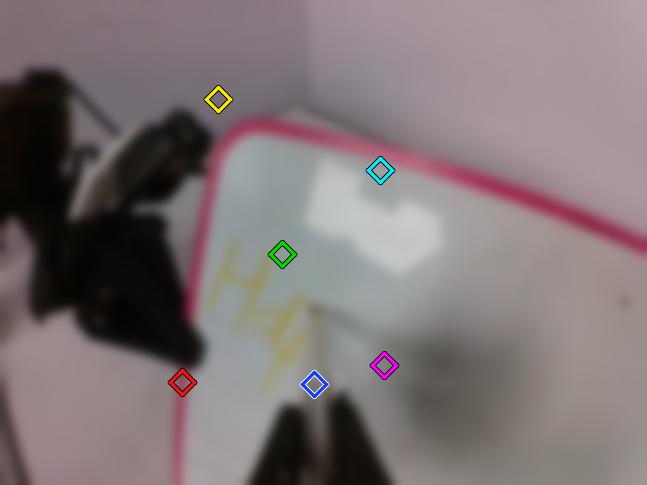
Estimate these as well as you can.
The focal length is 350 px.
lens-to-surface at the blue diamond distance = 9.4 cm.
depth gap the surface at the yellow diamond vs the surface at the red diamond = 41.9 cm.
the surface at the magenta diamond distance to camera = 13.6 cm.
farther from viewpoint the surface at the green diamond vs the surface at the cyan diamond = The surface at the green diamond.
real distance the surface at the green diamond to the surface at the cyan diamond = 5.5 cm.
